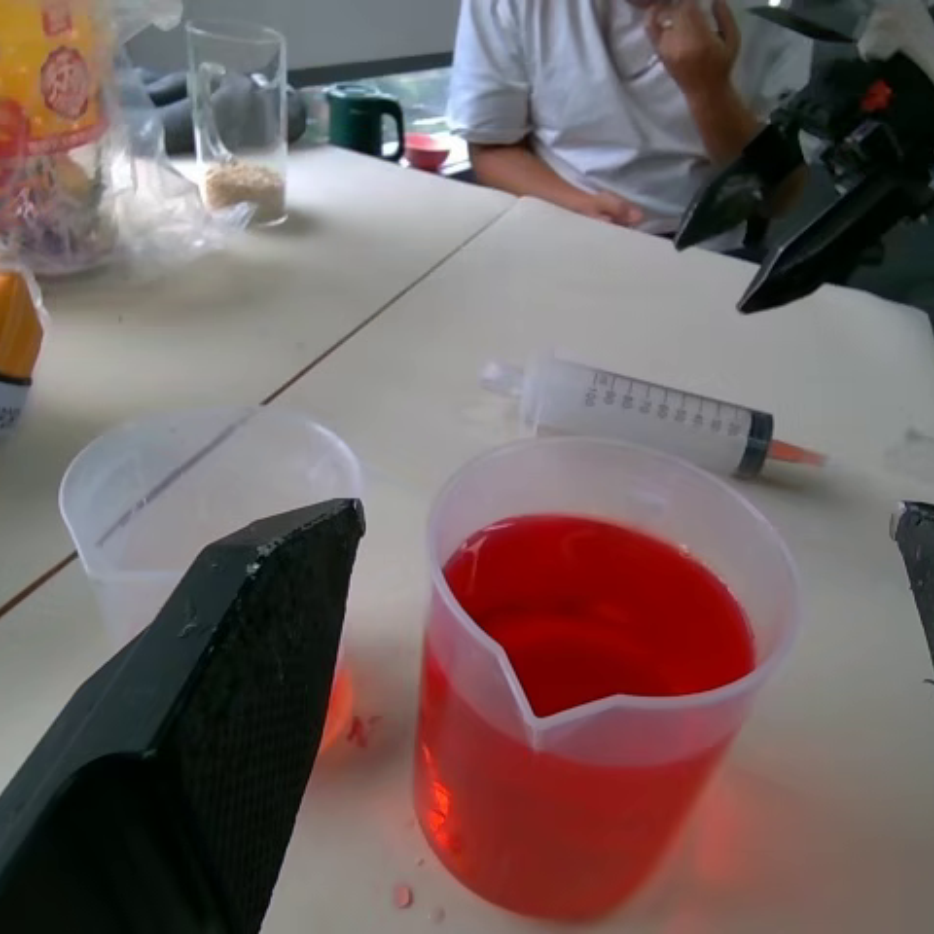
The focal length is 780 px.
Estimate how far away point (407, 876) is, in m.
0.218
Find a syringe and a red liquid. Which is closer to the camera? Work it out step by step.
Syringe: pixel (565, 397), depth ≈ 39.7 cm
Red liquid: pixel (600, 611), depth ≈ 24.1 cm
Compare the depths: 24.1 < 39.7
Answer: red liquid
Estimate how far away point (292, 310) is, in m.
0.475
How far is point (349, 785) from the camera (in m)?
0.236
